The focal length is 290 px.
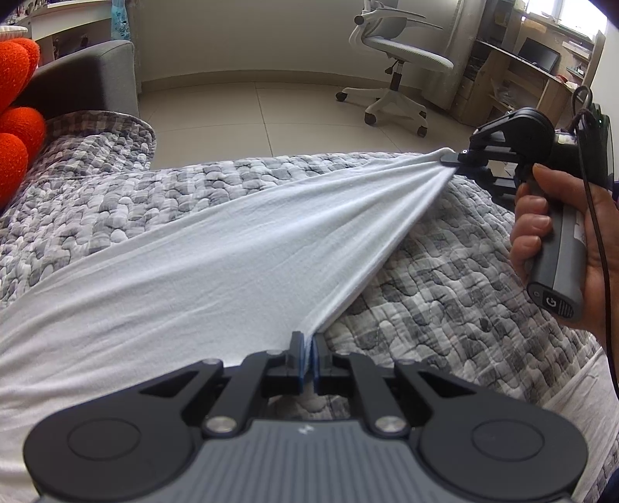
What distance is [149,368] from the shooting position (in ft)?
0.46

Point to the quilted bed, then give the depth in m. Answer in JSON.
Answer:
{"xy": [445, 271], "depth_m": 0.215}

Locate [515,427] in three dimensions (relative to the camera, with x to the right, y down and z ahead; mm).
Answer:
(49, 36, 47)

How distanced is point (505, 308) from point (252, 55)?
1.98 metres

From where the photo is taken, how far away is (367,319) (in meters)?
0.18

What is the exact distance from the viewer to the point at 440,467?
42 millimetres

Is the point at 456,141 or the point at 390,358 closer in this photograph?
the point at 390,358

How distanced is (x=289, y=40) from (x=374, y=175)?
1833 millimetres

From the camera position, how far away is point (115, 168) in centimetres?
33.6

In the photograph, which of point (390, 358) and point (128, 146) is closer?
point (390, 358)

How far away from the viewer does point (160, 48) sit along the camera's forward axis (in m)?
1.23

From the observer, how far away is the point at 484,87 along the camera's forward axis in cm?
146.3

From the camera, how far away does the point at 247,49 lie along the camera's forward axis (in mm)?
1417

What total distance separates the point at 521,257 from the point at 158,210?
0.28 m

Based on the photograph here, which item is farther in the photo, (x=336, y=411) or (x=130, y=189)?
(x=130, y=189)

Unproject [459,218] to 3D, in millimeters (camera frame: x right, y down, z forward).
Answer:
(158, -56, 262)

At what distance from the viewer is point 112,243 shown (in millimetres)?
188

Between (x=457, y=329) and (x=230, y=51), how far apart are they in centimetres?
198.0
